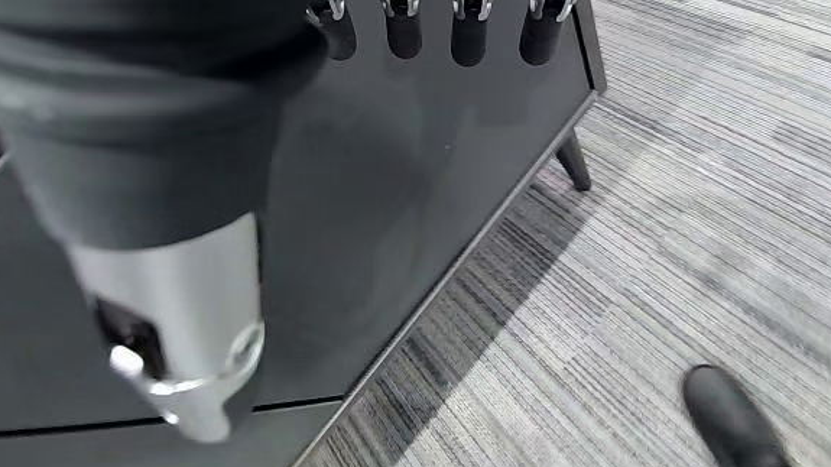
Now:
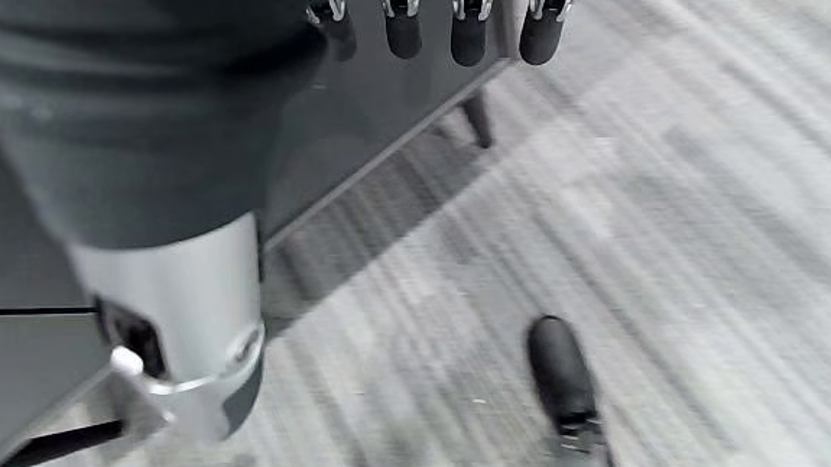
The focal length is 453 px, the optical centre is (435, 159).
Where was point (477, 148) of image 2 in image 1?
[575, 192]
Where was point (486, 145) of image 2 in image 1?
[584, 187]
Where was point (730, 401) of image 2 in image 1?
out of view
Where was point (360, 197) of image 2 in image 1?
[470, 266]
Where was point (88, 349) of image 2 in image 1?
[268, 465]
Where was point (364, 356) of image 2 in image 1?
[519, 438]
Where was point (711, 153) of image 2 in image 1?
out of view
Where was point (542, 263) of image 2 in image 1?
[685, 298]
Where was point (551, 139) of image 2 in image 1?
[651, 167]
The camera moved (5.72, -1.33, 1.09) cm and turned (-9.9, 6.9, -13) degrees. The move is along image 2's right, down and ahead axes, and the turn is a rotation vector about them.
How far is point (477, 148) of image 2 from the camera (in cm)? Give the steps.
Same point in image 1: (575, 192)
Lens distortion: small
Corrected for the turn = (575, 192) rotated by (9.9, -6.9, 13) degrees = (515, 138)
Shift in x = 515 − 477 = 38 px
Pixels from centre = 515 − 435 = 80 px
Depth = (focal length × move right − pixels from centre × move ahead) / shift = (453 × 5.72 − 80 × 1.09) / 38 = (2591.16 − 87.2) / 38 = 2503.96 / 38 = 65.9 cm
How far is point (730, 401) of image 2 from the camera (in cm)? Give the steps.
Same point in image 1: out of view, so can't triangulate
Depth ≈ 50.0 cm
